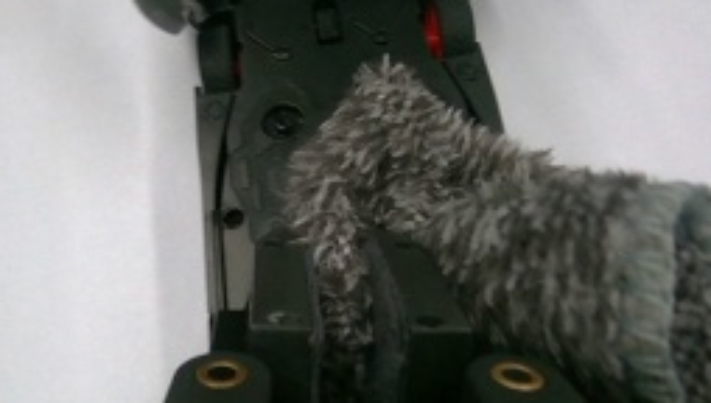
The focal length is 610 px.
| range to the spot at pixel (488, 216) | 9.4 cm |
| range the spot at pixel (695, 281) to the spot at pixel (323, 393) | 5.4 cm |
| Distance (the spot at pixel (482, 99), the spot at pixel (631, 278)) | 7.1 cm |
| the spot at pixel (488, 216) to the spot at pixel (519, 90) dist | 9.9 cm |
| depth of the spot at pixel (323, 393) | 8.4 cm |
